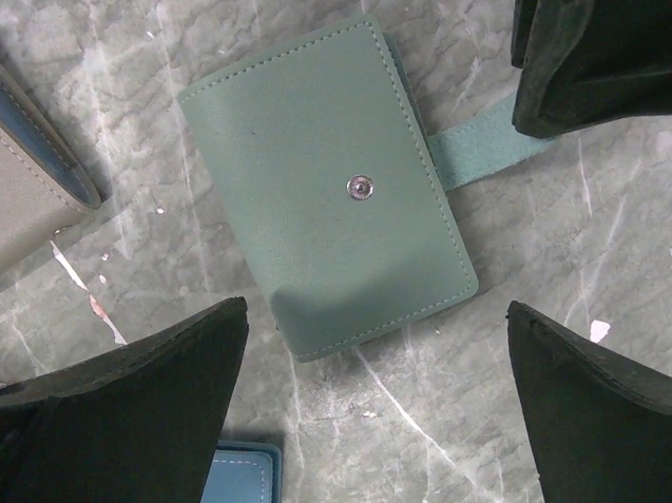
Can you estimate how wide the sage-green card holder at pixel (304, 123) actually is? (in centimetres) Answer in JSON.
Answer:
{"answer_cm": 7.4}
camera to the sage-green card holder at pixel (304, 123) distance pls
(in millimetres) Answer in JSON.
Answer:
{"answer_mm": 153}
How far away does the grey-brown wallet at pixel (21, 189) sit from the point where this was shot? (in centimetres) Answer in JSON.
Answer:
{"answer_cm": 15.3}
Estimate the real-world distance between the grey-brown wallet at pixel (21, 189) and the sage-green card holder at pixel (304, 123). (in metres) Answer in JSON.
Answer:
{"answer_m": 0.099}
